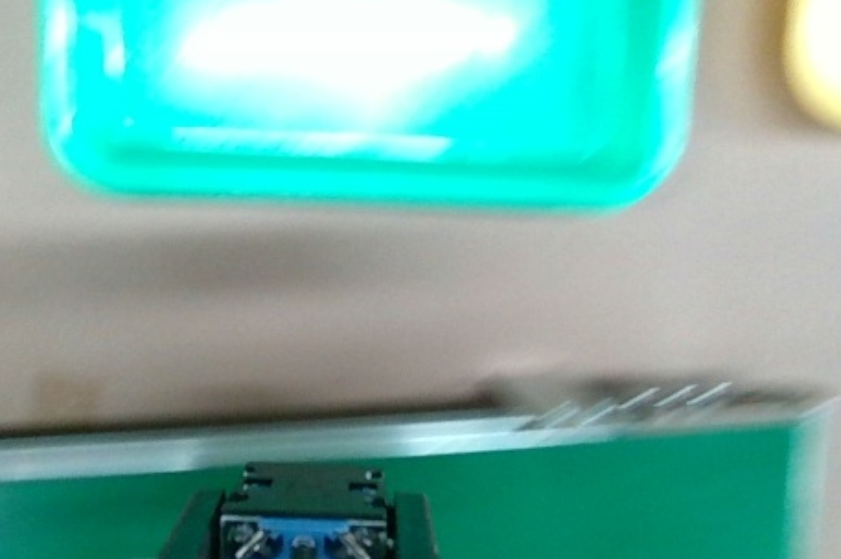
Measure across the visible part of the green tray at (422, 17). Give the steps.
True span ≈ 25.6 cm
Opposite edges: (41, 20), (696, 20)
Span in the image = 696 - 41 = 655 px
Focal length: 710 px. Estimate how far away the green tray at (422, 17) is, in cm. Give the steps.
Distance from the camera = focal length · true span / span in the image = 710 · 25.6 / 655 = 27.7 cm
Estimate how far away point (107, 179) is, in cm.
27.4
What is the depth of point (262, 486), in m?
0.150
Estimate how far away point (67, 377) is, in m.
0.311
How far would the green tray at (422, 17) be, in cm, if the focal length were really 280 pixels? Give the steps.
Distance from the camera = focal length · true span / span in the image = 280 · 25.6 / 655 = 10.9 cm
